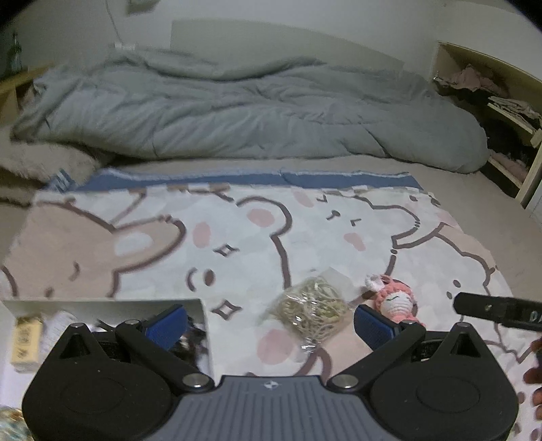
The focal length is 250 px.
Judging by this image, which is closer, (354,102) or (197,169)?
(197,169)

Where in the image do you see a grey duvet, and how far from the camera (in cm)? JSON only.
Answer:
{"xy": [236, 112], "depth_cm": 59.9}

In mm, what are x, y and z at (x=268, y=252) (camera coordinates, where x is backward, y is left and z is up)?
(-378, 3, -8)

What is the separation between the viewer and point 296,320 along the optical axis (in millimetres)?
281

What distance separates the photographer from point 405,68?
98.0 cm

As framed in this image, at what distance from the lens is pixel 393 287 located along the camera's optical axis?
310 millimetres

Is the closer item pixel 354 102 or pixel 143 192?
pixel 143 192

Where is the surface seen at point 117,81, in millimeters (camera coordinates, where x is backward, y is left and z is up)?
(-513, 440, 477)

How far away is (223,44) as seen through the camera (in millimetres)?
783

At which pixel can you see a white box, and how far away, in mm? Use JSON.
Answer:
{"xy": [101, 303], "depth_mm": 236}

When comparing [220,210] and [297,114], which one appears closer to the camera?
[220,210]

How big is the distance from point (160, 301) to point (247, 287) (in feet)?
0.393

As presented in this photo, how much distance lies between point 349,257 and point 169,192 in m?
0.335

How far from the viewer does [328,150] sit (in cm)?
67.1

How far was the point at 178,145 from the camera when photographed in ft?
1.807

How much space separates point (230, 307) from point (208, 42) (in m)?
1.044

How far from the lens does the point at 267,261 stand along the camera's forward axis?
36.6 centimetres

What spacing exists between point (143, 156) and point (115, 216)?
237 mm

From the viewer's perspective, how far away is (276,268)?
1.181 ft
